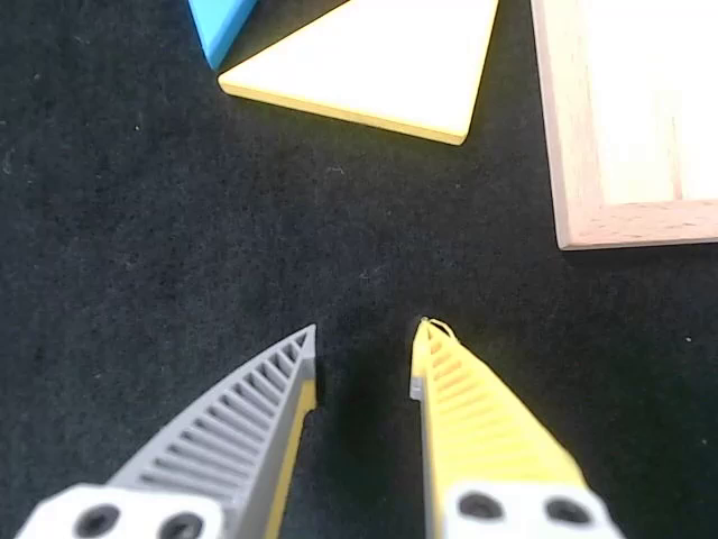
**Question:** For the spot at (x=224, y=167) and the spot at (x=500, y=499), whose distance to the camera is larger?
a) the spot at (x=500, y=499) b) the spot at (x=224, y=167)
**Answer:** b

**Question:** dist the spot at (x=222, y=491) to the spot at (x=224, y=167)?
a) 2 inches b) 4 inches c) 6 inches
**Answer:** b

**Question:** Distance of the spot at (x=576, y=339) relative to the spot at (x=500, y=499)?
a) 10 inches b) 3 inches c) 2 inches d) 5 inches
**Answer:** b

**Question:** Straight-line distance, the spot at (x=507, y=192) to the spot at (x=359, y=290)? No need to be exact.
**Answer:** 2 inches.

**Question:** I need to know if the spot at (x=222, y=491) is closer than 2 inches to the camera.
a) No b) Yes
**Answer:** a

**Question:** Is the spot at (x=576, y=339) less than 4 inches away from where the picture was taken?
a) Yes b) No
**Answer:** b

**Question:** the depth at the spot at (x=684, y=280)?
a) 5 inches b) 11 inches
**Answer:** a

